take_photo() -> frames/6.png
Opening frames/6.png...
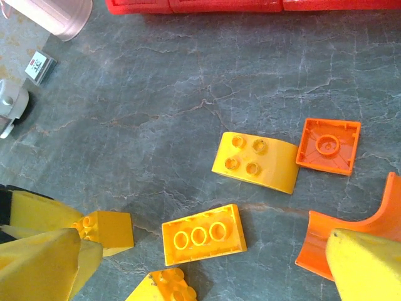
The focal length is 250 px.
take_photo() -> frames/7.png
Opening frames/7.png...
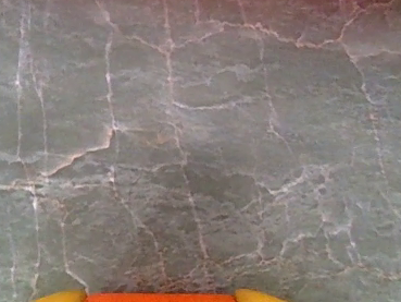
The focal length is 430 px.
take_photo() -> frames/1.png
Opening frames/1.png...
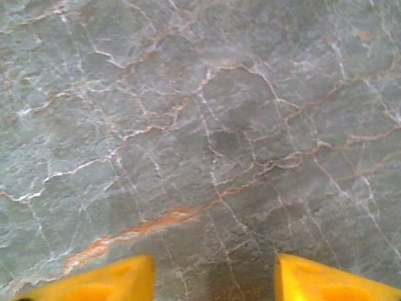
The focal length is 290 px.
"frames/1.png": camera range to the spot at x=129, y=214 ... 10.5 cm
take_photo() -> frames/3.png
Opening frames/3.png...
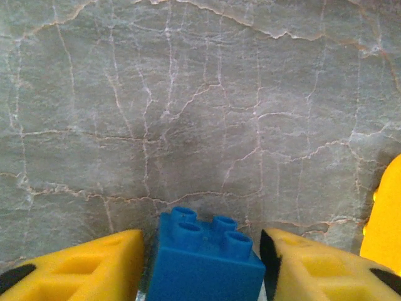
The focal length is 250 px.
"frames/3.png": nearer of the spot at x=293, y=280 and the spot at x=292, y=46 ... the spot at x=293, y=280
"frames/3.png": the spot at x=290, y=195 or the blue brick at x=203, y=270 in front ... the blue brick at x=203, y=270
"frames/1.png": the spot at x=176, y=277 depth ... 10.3 cm
